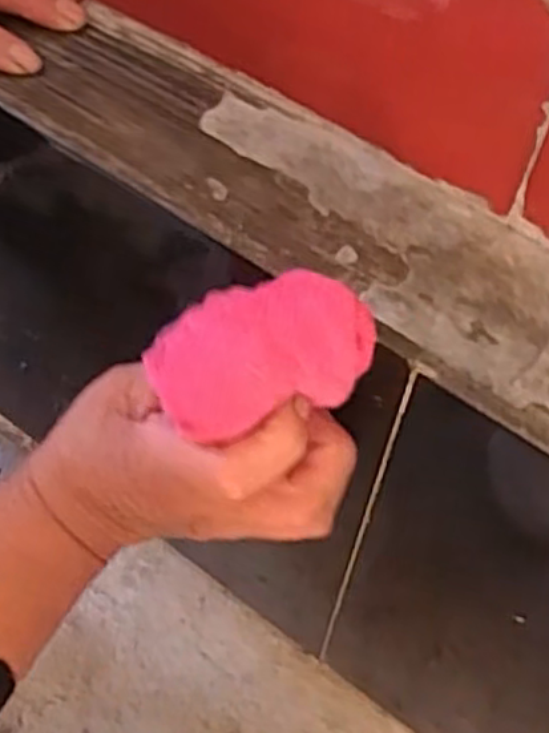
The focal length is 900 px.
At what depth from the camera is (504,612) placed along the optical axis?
714 millimetres

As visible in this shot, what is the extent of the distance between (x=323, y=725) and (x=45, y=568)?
0.373m

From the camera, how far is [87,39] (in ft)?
1.280

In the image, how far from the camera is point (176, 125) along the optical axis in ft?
1.192

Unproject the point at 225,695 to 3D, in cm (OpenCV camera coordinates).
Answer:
(-3.7, 24.5, 67.1)

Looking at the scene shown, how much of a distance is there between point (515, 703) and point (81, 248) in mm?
583

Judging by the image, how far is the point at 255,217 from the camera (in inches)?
13.36

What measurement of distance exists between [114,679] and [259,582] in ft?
0.429

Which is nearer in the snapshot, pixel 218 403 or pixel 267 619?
pixel 218 403

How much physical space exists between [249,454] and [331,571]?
42.2 cm

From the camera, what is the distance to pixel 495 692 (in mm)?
676

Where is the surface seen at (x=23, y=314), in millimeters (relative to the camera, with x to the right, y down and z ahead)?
(-239, -49, 849)

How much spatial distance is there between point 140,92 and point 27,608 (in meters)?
0.215

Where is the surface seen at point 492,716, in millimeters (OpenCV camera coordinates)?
(160, 257, 664)

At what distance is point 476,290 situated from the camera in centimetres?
32.7

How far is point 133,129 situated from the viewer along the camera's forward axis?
1.178 feet

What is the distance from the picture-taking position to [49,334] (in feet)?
2.702

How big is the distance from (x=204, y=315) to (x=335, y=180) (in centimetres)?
9.2

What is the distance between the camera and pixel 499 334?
317 millimetres
